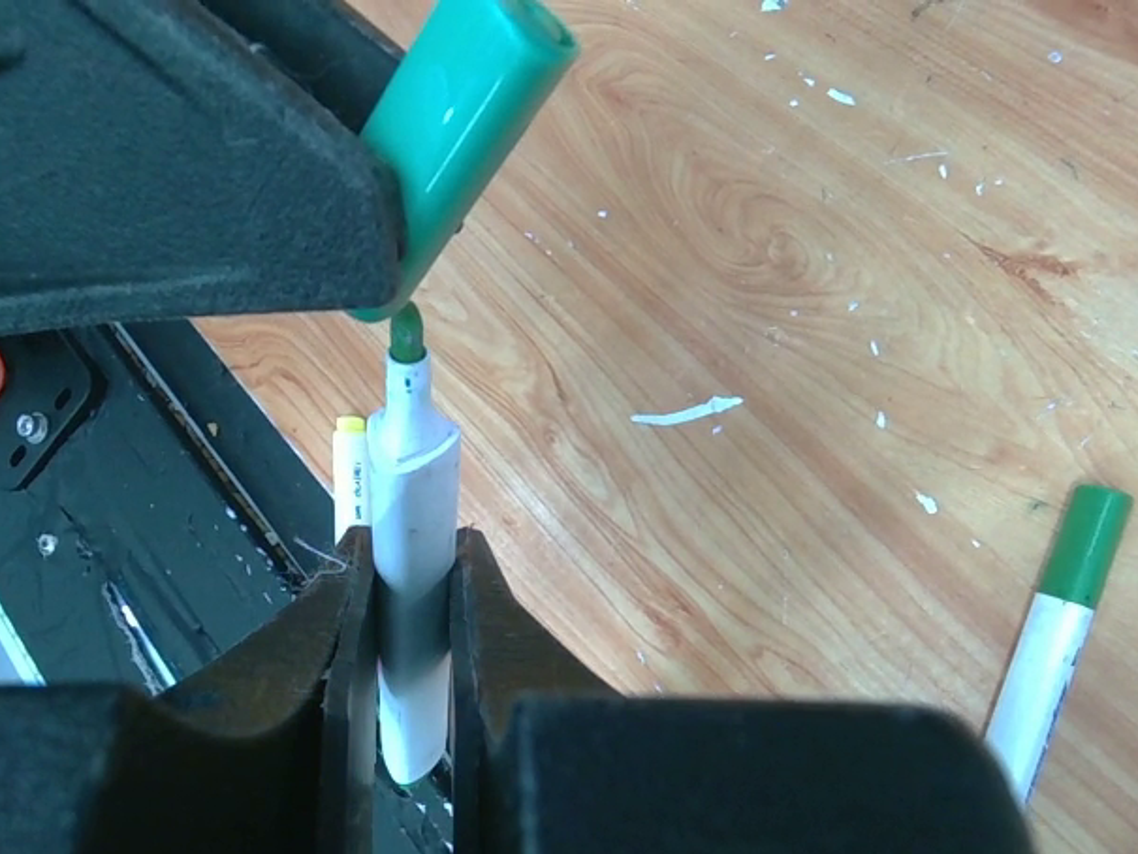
Can you estimate how long the green cap at pixel (x=1101, y=506) is? Roughly is fine. 3 cm
